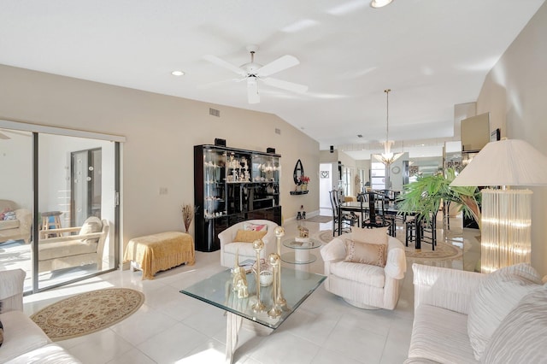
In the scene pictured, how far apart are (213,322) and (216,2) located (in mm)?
2855

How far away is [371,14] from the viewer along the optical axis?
7.41 feet

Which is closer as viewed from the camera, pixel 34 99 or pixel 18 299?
pixel 18 299

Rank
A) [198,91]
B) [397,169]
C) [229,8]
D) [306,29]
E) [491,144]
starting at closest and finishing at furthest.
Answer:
[491,144], [229,8], [306,29], [198,91], [397,169]

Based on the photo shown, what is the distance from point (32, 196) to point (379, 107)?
240 inches

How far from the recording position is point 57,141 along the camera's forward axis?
336cm

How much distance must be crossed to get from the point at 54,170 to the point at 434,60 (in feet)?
17.1

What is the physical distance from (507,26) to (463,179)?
76.8 inches

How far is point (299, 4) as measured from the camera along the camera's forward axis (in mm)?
2096

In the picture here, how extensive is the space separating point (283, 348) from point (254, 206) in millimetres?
4177

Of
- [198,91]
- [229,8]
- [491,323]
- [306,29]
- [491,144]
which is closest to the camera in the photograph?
[491,323]

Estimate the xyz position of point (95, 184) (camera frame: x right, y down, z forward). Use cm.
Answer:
(-269, 3, 380)

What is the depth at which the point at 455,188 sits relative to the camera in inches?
97.3

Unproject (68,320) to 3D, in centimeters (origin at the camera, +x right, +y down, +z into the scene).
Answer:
(-203, 138, 250)

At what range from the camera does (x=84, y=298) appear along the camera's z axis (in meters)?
2.96

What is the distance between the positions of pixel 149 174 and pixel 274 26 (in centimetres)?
313

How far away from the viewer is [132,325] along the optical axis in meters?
2.42

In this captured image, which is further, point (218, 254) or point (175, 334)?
point (218, 254)

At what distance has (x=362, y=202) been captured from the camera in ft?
20.2

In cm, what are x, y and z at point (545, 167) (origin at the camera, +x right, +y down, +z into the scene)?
(171, -9, 158)

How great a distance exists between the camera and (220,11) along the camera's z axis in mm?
2145

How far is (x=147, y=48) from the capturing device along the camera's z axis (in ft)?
8.91
